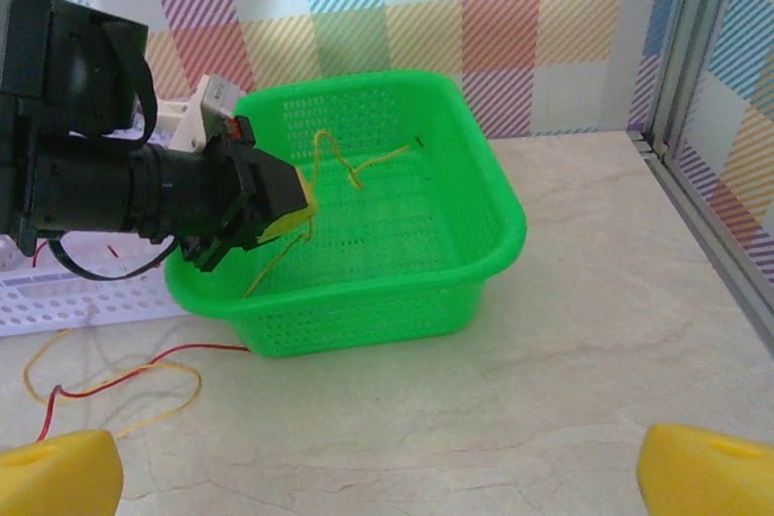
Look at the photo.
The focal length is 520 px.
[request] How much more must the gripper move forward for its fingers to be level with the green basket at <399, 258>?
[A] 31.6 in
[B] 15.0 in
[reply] [B] 15.0 in
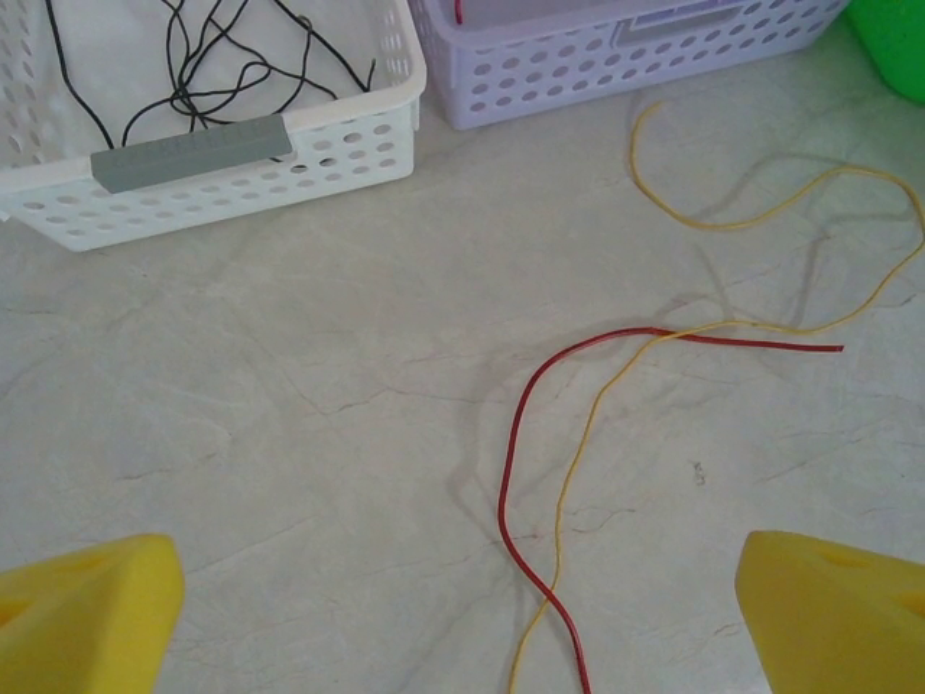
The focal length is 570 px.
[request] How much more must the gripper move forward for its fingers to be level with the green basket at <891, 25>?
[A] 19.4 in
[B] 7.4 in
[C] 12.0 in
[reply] [C] 12.0 in
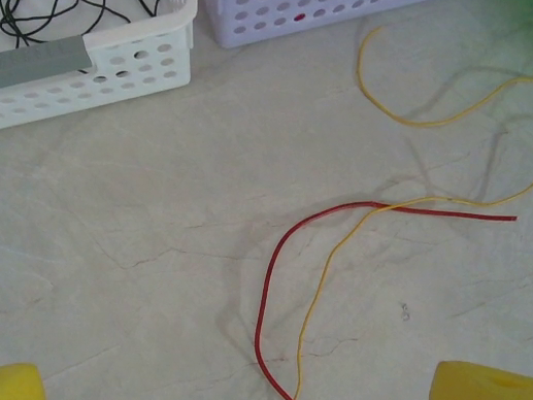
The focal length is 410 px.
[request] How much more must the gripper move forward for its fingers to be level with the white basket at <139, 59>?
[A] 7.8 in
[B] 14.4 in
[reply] [A] 7.8 in
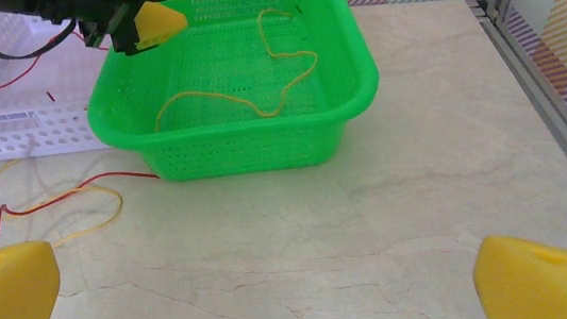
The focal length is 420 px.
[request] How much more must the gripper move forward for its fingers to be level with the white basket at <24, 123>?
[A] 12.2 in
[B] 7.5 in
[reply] [A] 12.2 in
